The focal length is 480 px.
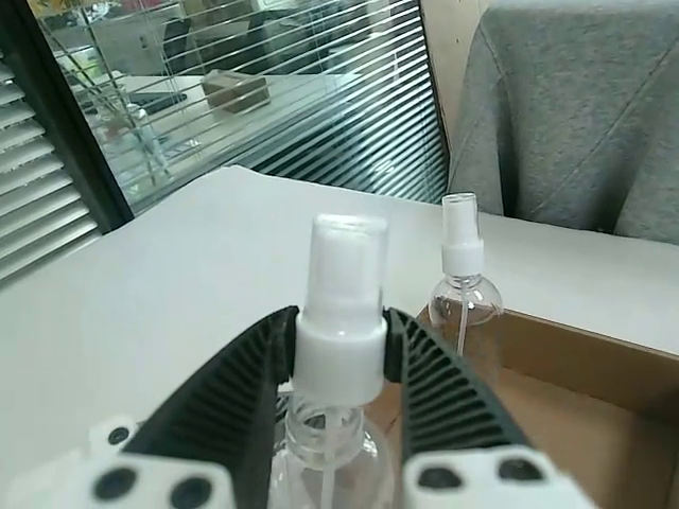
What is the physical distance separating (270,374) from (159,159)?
0.887 meters

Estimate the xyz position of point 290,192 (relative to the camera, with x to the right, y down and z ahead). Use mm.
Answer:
(-92, -99, 763)

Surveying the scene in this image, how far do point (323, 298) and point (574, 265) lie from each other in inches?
17.83

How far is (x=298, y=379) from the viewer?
12.9 centimetres

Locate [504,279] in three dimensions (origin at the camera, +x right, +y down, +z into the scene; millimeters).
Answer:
(165, 26, 505)

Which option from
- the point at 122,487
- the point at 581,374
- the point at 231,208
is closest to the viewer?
the point at 122,487

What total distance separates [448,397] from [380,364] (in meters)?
0.034

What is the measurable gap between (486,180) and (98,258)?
0.539 metres

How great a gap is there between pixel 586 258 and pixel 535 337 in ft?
0.583

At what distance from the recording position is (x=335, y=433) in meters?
0.135

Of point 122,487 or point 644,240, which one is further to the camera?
point 644,240

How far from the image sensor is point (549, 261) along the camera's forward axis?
517 mm

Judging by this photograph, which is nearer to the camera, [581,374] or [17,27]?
[581,374]

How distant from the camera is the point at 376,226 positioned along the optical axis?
126mm

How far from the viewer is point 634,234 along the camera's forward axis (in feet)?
1.771

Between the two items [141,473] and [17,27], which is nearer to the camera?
[141,473]

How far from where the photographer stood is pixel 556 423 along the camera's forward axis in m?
0.359

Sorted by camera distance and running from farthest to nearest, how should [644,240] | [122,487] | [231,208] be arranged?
[231,208]
[644,240]
[122,487]

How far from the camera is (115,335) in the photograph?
52.4 centimetres

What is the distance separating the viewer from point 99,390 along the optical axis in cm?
45.8

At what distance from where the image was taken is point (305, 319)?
5.06 inches

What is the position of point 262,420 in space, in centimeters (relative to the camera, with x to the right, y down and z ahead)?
(-1.8, 3.4, 9.9)

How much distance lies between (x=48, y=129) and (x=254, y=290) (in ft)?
1.414
